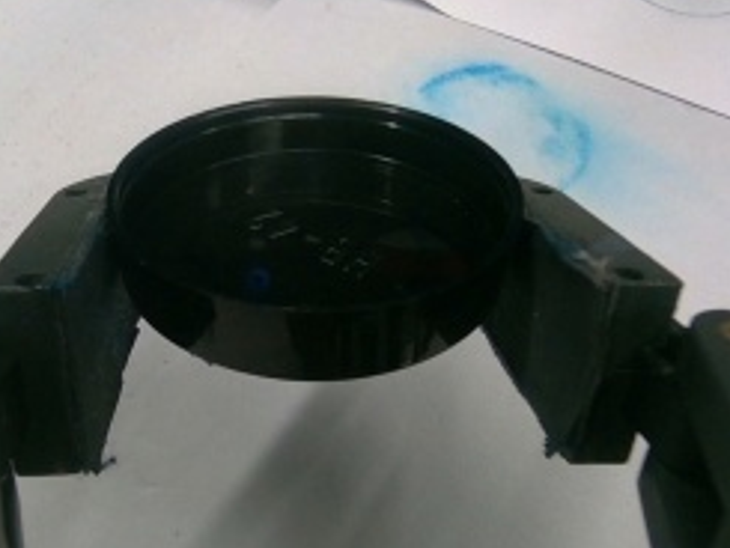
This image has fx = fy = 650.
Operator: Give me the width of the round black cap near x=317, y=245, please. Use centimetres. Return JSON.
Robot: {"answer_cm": 4.9}
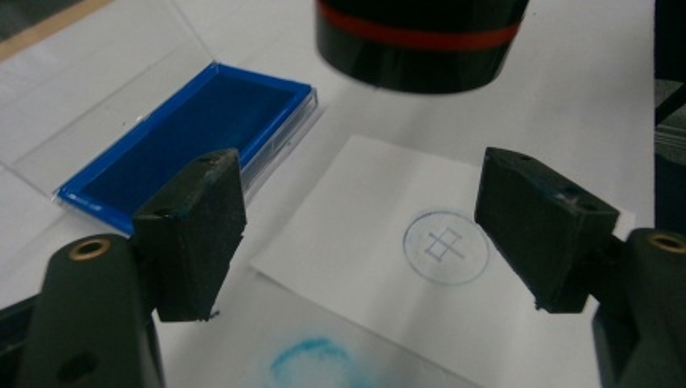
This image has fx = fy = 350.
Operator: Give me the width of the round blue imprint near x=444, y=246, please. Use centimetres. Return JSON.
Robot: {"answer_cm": 3.9}
